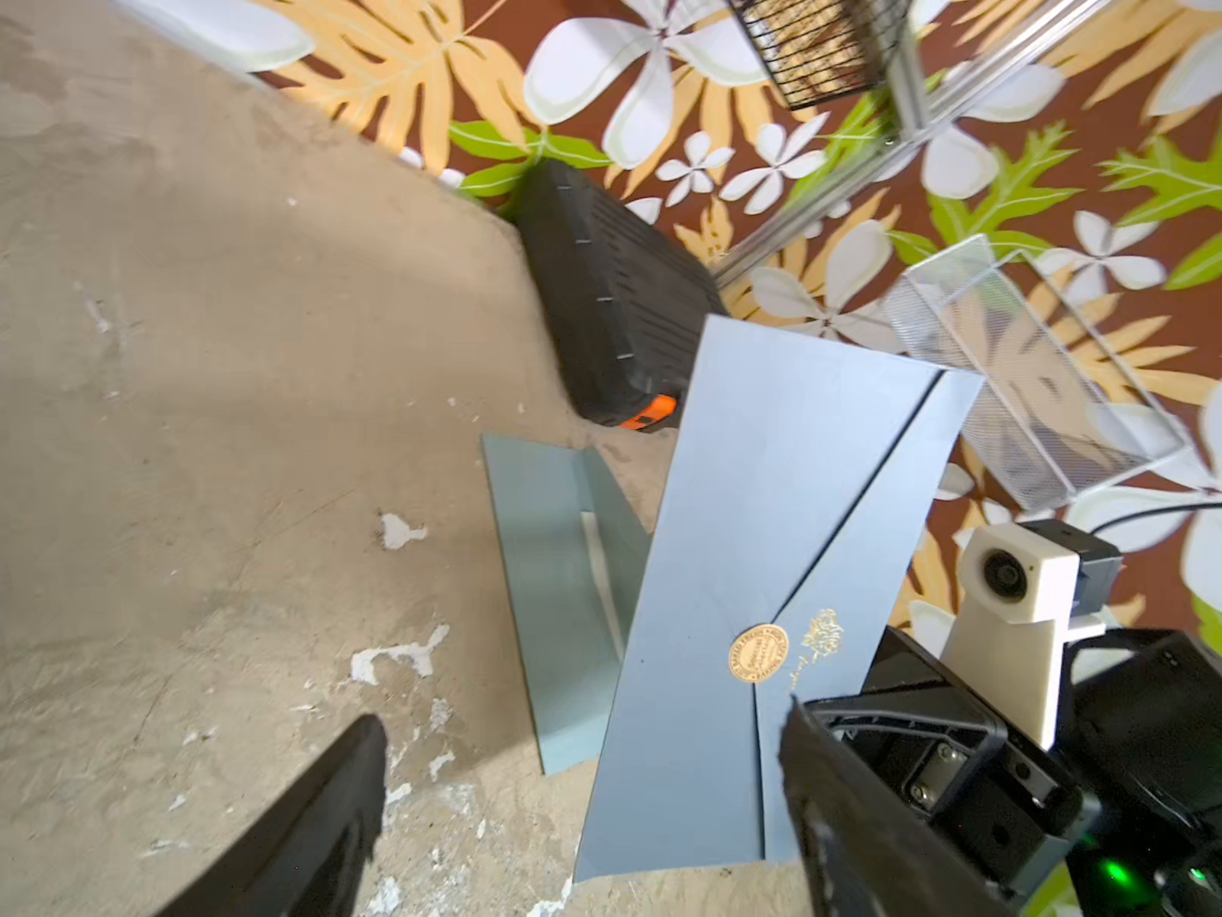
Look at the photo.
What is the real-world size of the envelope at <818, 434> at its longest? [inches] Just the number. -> 8.5
